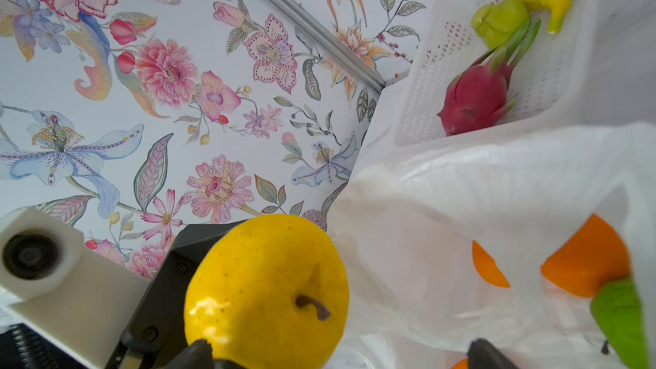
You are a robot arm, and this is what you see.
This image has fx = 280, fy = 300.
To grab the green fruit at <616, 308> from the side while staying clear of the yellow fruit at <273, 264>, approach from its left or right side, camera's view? right
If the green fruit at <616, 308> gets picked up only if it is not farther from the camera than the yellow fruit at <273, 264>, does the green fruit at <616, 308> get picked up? no
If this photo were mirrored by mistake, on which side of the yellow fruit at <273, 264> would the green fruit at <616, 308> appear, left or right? left
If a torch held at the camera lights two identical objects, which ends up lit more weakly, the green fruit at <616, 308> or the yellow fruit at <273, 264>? the green fruit
